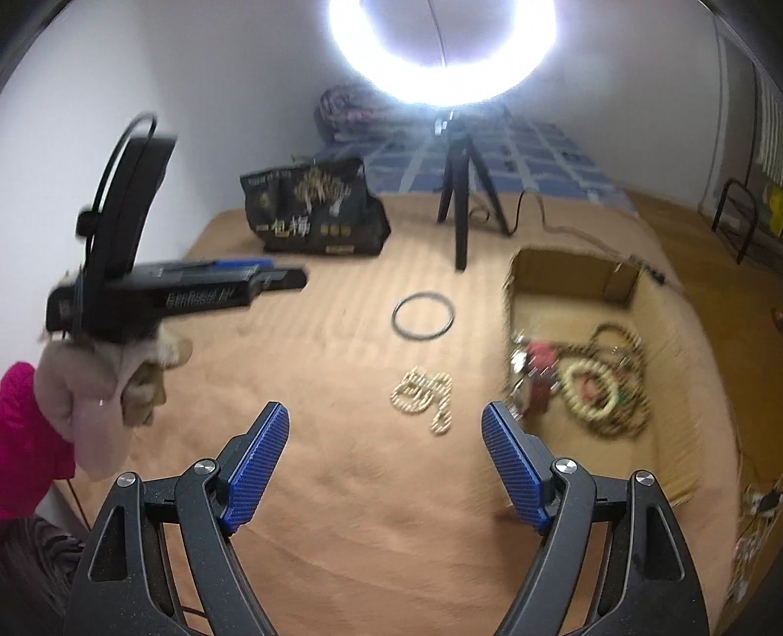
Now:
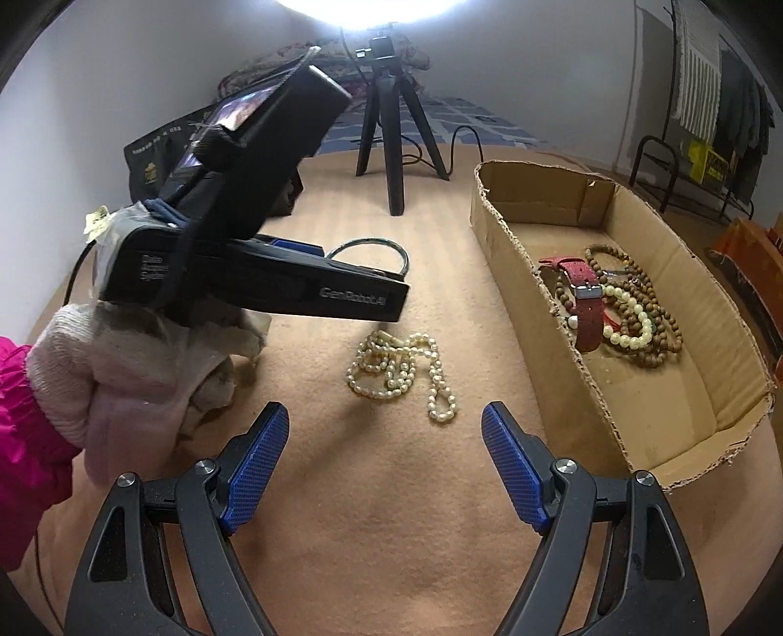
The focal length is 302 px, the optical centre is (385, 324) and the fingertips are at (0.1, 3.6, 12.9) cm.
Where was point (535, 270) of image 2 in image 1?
[514, 351]
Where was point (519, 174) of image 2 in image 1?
[551, 259]
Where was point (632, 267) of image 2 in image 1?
[630, 348]
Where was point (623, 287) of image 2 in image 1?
[612, 365]
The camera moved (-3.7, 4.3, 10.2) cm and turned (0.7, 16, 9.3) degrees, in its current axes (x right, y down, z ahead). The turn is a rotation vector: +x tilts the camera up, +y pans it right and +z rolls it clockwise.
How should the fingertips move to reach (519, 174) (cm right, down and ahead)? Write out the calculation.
Same point in image 1: (551, 259)
Lens distortion: too large to triangulate
Depth ~ 22.8 cm
Right of the camera ~ 12.2 cm
Down from the camera ~ -13.6 cm
From the fingertips = (right, down, depth) - fingertips = (12.2, -13.6, 22.8) - (0.1, 3.6, 12.9) = (12.1, -17.2, 9.9) cm
Would closing now pinch that exact spot? no
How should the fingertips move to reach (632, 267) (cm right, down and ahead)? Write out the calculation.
Same point in image 1: (630, 348)
Lens distortion: noticeable, but triangulation still works here
Without the rotation = (630, 348) rotated by (-0.7, -16, -9.3) degrees = (515, 320)
Shift in x = 515 - 632 = -117 px
Pixels from centre = 515 - 385 = 130 px
Depth = (focal length * move right - pixels from centre * move ahead) / shift = (302 * (-3.7) - 130 * 10.2) / (-117) = (-1117.4 - 1326) / (-117) = -2443.4 / (-117) = 20.9 cm
Right of the camera ~ 23.2 cm
Down from the camera ~ -5.4 cm
From the fingertips = (right, down, depth) - fingertips = (23.2, -5.4, 20.9) - (0.1, 3.6, 12.9) = (23.1, -9.0, 8.0) cm
Would closing now pinch that exact spot? no
